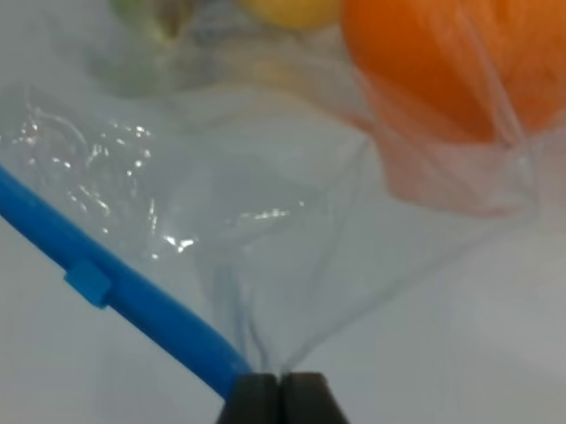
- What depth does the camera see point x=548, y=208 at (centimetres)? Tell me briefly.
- Relative to the camera, point x=548, y=208 sits at a depth of 23.9 cm.
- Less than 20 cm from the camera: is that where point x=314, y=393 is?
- yes
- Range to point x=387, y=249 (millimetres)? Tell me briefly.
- From the lens, point x=387, y=249 is about 249 mm away.
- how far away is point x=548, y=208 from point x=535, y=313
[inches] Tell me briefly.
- The estimated distance from point x=548, y=208 to point x=535, y=313 is 1.2 in.
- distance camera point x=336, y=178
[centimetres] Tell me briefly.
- In this image, the depth of point x=336, y=178 is roughly 25.5 cm.
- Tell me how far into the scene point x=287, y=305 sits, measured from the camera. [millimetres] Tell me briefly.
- The estimated depth of point x=287, y=305 from the camera is 253 mm.
